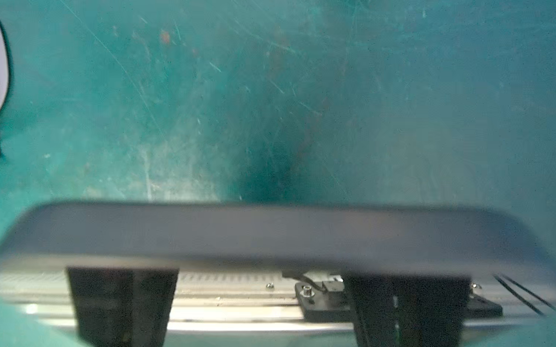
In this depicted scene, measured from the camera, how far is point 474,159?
0.517 ft

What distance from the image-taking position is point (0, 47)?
0.134m

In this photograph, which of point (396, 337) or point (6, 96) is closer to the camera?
point (396, 337)

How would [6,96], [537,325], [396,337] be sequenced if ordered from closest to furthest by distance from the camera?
[396,337], [6,96], [537,325]

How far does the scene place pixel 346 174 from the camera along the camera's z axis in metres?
0.154

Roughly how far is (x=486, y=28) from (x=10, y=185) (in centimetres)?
30.2

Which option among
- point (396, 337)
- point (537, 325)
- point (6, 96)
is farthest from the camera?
point (537, 325)

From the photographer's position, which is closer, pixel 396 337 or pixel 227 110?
pixel 396 337

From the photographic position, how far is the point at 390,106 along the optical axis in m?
0.154

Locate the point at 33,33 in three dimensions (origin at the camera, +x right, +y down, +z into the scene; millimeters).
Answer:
(-153, -82, 136)

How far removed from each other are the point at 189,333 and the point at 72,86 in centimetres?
16.0

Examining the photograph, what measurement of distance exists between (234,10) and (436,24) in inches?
4.68

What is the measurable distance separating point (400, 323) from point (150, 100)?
0.153 metres

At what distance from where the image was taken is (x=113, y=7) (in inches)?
5.49

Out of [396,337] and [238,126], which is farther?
[238,126]

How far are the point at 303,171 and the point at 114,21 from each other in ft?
0.476

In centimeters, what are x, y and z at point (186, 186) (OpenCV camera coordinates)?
(-5.7, 0.7, 14.7)

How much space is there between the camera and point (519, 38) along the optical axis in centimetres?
15.8

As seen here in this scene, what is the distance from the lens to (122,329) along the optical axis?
0.196 ft

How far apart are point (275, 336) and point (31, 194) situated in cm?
17.3

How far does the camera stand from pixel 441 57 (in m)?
0.155

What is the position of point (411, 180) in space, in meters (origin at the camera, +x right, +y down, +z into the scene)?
(0.077, 0.004, 0.156)

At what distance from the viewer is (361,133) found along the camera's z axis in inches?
6.05
